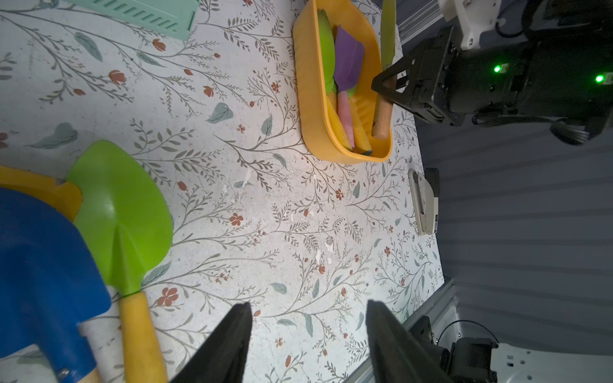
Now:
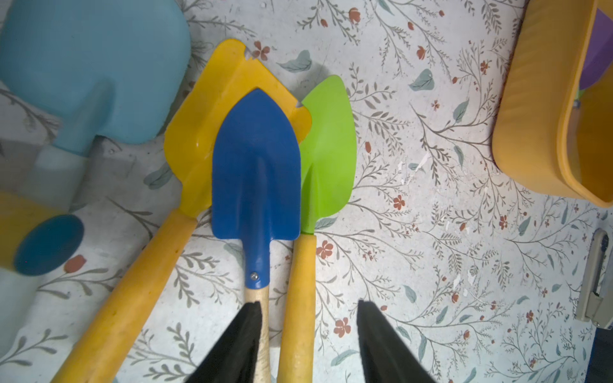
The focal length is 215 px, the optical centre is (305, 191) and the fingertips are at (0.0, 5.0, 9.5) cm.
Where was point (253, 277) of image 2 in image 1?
[63, 375]
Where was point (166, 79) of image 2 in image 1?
out of view
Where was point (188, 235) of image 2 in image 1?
out of view
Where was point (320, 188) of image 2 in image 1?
[136, 244]
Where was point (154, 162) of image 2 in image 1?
out of view
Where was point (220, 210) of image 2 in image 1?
out of view
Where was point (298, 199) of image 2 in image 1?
[98, 270]
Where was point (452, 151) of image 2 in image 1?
[273, 159]
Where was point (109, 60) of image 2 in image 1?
out of view
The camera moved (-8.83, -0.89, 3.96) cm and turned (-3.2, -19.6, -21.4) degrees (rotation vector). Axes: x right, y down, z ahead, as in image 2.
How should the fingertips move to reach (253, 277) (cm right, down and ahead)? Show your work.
Match in image 1: (63, 375)
Lens distortion: small
Without the rotation = (63, 375) rotated by (3.2, 19.6, 21.4) degrees = (160, 251)
Shift in x = 160 - 253 = -93 px
Pixels from centre = 160 - 305 = -145 px
Depth = (focal length · move right - pixels from centre · move ahead) / shift = (215 · (-8.83) - (-145) · 3.96) / (-93) = (-1898.45 - (-574.2)) / (-93) = -1324.25 / (-93) = 14.2 cm
Right of the camera ≈ -3.5 cm
Down from the camera ≈ 5.4 cm
From the fingertips = (right, down, depth) - fingertips = (-3.5, 5.4, 14.2) - (0.0, 5.0, 9.5) = (-3.5, 0.4, 4.7) cm
Would closing now pinch that exact spot? no
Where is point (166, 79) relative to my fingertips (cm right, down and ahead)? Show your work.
Match in image 1: out of view, so can't triangulate
Estimated depth ≈ 12.3 cm
Right of the camera ≈ -8.0 cm
Down from the camera ≈ -6.0 cm
From the fingertips = (right, down, depth) - fingertips = (-8.0, -6.0, 12.3) - (0.0, 5.0, 9.5) = (-8.0, -11.0, 2.8) cm
Would closing now pinch that exact spot? no
